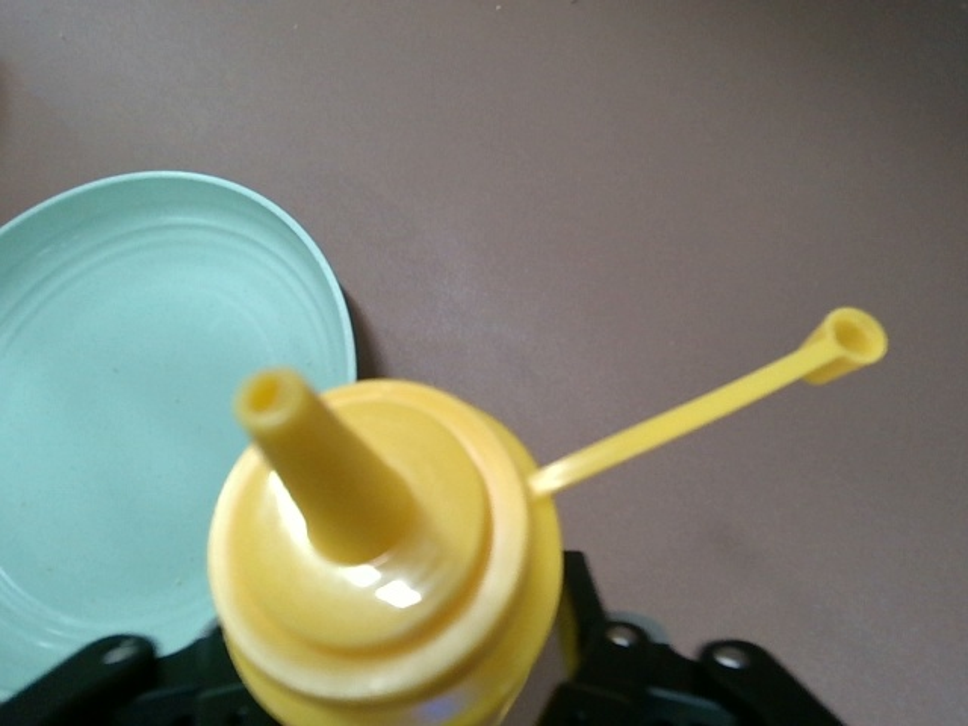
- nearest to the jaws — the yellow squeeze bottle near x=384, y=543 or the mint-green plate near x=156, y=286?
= yellow squeeze bottle
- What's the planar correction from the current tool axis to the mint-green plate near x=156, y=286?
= left 13.0 cm; up 8.3 cm
